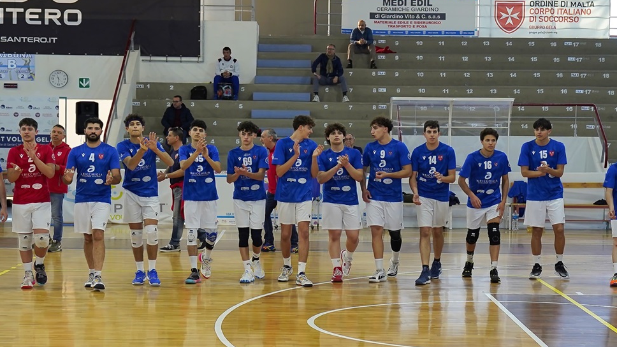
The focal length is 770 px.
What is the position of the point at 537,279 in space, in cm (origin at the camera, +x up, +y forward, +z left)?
(-148, 1079, -320)

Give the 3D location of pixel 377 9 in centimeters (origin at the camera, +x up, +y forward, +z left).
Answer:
(505, 2382, -214)

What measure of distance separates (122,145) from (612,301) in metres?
6.35

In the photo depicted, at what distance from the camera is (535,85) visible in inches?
870

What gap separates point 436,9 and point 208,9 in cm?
732

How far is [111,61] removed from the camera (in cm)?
2164

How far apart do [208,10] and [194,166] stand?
15.9m

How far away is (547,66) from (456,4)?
3376 millimetres

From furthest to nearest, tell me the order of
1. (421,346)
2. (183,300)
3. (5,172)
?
1. (5,172)
2. (183,300)
3. (421,346)

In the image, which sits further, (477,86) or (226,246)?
(477,86)

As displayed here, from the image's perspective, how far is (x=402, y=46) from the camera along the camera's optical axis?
927 inches

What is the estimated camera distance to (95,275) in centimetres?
957

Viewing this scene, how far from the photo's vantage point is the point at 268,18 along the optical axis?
27.1 metres

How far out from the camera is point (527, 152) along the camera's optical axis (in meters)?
10.7

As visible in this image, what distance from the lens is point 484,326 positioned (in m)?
7.91

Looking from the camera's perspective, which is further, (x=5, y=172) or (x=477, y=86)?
(x=477, y=86)

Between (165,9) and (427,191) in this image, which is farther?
(165,9)

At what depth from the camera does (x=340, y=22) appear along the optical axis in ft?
87.5

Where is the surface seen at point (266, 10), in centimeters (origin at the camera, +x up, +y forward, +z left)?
(569, 2700, 148)

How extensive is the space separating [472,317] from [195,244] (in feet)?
12.9

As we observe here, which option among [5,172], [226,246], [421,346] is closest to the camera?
[421,346]

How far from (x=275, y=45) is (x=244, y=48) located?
1.54 meters

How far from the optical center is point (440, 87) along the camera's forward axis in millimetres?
21498
